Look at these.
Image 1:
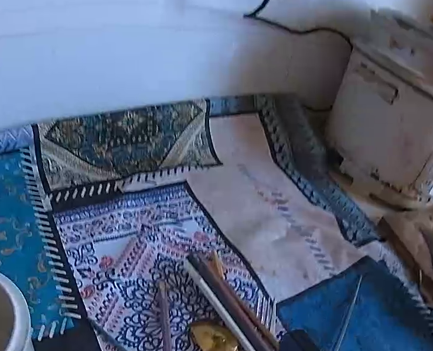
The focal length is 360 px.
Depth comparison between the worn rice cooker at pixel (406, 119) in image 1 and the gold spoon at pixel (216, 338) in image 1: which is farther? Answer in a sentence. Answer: When the worn rice cooker at pixel (406, 119) in image 1 and the gold spoon at pixel (216, 338) in image 1 are compared by camera distance, the farther is the worn rice cooker.
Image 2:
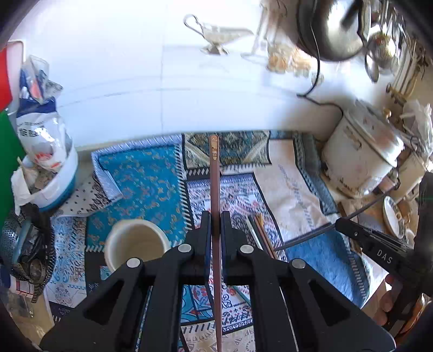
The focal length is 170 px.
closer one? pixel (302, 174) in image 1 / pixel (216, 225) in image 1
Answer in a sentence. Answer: Checking pixel (302, 174) in image 1 against pixel (216, 225) in image 1, the one with less depth is pixel (216, 225) in image 1.
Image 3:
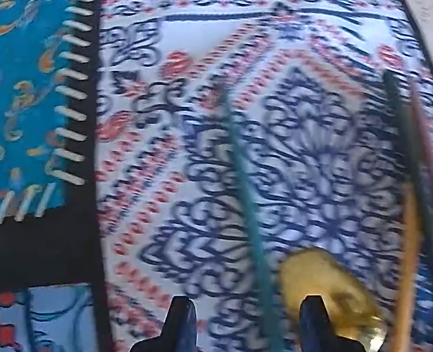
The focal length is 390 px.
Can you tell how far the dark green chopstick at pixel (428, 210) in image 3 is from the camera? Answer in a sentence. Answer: The dark green chopstick at pixel (428, 210) in image 3 lies at roughly 14.9 centimeters from the camera.
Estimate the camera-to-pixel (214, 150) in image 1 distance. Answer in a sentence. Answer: Pixel (214, 150) in image 1 sits 53.1 centimeters from the camera.
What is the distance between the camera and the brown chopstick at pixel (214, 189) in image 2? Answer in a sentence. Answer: Relative to the camera, the brown chopstick at pixel (214, 189) in image 2 sits at a depth of 12.6 centimeters.
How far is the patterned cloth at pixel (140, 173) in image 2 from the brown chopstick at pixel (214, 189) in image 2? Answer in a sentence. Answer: The direct distance between the patterned cloth at pixel (140, 173) in image 2 and the brown chopstick at pixel (214, 189) in image 2 works out to 30.0 centimeters.
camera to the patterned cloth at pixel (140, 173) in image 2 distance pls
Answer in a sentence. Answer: The estimated depth of the patterned cloth at pixel (140, 173) in image 2 from the camera is 36.5 centimeters.
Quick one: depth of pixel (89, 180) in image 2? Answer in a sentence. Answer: From the lens, pixel (89, 180) in image 2 is about 31.0 centimeters away.
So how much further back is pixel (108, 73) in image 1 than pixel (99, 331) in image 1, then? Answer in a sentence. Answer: Pixel (108, 73) in image 1 is more remote from the camera than pixel (99, 331) in image 1 by 14.8 centimeters.
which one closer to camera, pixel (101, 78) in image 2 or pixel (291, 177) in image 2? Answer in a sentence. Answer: Depth-wise, of pixel (101, 78) in image 2 and pixel (291, 177) in image 2, the nearer is pixel (101, 78) in image 2.
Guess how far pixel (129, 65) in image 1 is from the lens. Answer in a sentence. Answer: Pixel (129, 65) in image 1 has a depth from the camera of 42.4 centimeters.
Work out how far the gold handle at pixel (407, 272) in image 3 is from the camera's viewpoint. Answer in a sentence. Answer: The gold handle at pixel (407, 272) in image 3 has a depth from the camera of 14.1 centimeters.
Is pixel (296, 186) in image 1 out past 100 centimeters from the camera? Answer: no
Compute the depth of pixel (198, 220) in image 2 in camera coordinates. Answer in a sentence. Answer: The camera sees pixel (198, 220) in image 2 at a depth of 32.0 centimeters.
